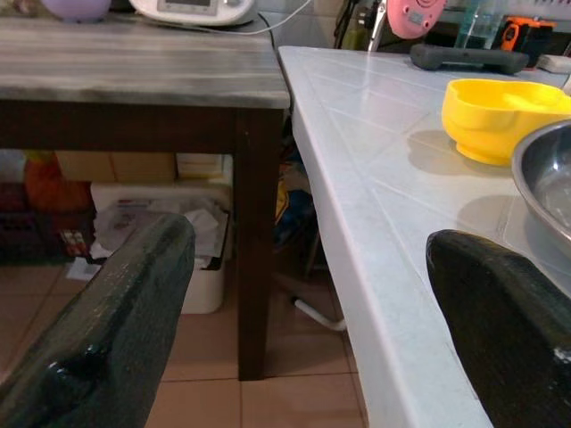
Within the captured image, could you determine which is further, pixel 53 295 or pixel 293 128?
pixel 53 295

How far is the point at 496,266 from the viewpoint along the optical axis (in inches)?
2.93

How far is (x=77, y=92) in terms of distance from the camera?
16.70 inches

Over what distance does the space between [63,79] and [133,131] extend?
9.5 cm

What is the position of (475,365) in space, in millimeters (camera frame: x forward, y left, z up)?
(79, -41, -33)

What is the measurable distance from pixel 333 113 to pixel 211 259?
574 mm

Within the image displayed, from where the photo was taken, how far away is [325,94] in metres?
0.477

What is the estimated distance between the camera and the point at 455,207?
0.871 ft

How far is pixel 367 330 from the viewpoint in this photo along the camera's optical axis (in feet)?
0.576

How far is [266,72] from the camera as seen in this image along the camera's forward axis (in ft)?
1.782

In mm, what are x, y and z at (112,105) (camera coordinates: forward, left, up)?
(446, 217, 132)

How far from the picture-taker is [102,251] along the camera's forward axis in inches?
33.98

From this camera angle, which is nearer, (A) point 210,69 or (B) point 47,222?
(A) point 210,69

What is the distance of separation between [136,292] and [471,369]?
0.073m

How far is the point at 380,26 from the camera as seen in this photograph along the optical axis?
0.754 m

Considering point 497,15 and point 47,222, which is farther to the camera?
point 47,222

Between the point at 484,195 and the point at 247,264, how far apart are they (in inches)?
17.88

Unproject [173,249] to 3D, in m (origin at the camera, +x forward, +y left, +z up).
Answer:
(0.085, 0.027, -0.009)

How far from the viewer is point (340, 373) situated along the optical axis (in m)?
0.933

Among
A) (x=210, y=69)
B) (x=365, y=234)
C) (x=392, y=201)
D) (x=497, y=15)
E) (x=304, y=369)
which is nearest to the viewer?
(x=365, y=234)

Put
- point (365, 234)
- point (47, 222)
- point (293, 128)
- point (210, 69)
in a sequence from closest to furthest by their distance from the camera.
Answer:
point (365, 234) → point (293, 128) → point (210, 69) → point (47, 222)

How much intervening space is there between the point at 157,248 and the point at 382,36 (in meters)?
0.820

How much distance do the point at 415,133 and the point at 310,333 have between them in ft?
2.510
